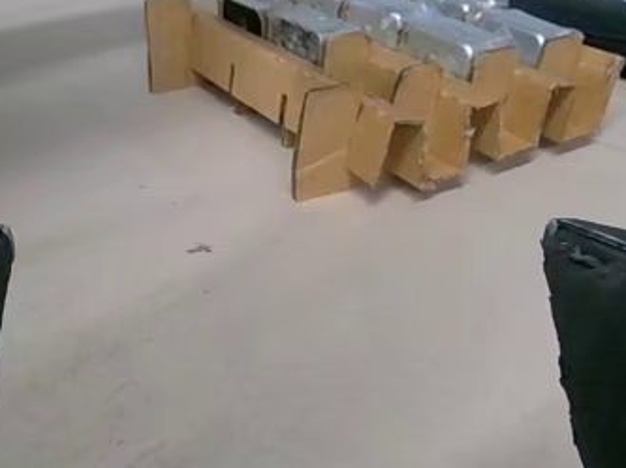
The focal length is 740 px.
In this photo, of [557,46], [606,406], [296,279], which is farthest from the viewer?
[557,46]

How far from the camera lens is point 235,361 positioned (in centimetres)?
21.6

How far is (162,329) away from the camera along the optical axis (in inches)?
8.91

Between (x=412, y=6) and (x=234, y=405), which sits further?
(x=412, y=6)

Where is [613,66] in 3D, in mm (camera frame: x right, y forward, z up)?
(134, 352, 76)

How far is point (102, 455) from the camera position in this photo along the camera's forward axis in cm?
18.2

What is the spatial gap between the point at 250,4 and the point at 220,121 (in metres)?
0.06

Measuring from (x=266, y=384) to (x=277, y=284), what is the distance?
0.05m

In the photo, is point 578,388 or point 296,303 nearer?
point 578,388

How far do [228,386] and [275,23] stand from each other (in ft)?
0.69

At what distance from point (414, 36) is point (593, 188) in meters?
0.10

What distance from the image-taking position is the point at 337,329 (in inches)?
9.21

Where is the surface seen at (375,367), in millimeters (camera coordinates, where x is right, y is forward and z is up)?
(17, 220, -38)

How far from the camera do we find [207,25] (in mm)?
376

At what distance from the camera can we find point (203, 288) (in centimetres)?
24.7

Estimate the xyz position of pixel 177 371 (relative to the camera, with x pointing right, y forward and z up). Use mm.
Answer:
(-39, 211, -39)

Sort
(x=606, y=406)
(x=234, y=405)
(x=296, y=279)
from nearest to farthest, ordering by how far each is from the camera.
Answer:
(x=606, y=406)
(x=234, y=405)
(x=296, y=279)

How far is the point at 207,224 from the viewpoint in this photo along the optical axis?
0.28 m

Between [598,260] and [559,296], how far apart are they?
0.42 inches

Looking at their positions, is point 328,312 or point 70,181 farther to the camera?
point 70,181

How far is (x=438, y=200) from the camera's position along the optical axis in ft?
1.03

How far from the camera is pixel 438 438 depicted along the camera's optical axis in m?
0.20

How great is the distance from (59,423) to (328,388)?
73mm
